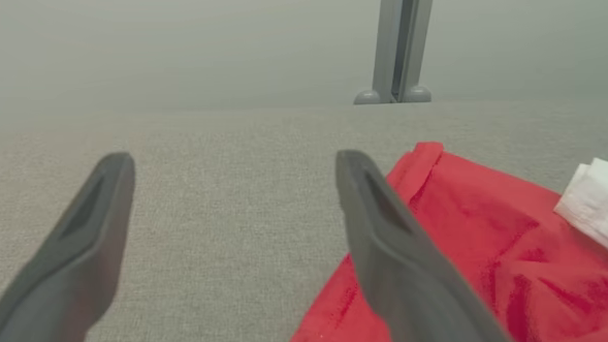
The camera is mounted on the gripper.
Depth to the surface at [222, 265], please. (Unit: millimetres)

roughly 312 mm

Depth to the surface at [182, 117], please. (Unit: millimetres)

roughly 482 mm

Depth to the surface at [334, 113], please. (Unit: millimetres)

roughly 487 mm

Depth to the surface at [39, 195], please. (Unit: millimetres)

roughly 375 mm

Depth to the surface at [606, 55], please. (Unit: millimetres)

roughly 788 mm

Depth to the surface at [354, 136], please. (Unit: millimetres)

roughly 444 mm

